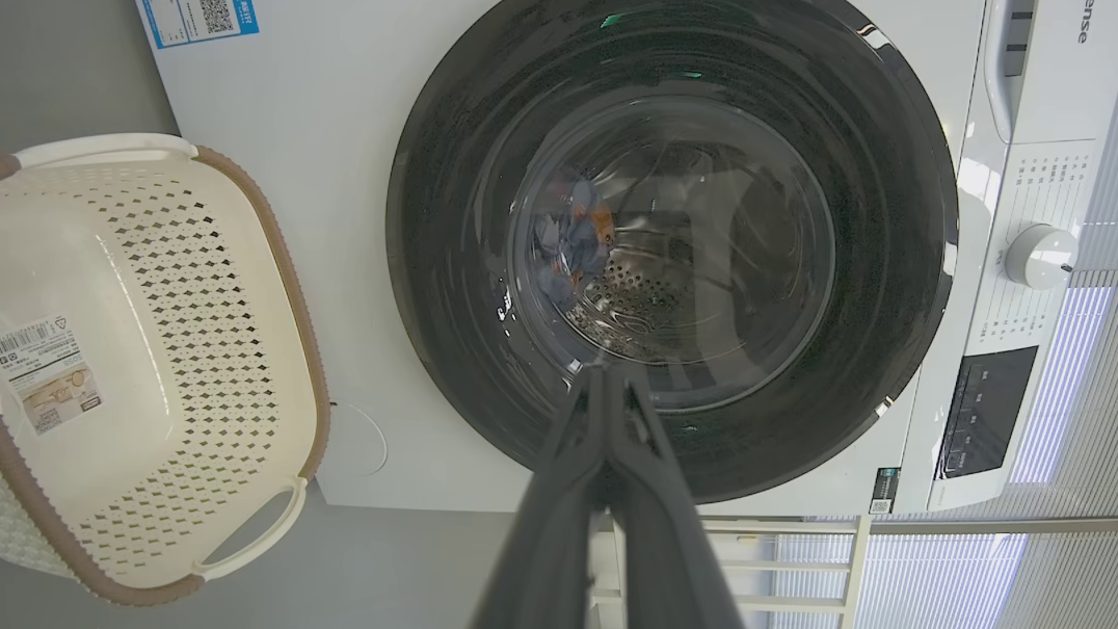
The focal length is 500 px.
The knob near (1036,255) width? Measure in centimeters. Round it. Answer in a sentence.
A grasp on the knob near (1036,255) requires a jaw opening of about 5cm.
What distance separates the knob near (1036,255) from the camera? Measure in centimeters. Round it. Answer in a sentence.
By my estimate, the knob near (1036,255) is 39cm from the camera.
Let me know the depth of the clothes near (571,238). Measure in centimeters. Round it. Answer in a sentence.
The depth of the clothes near (571,238) is 53cm.
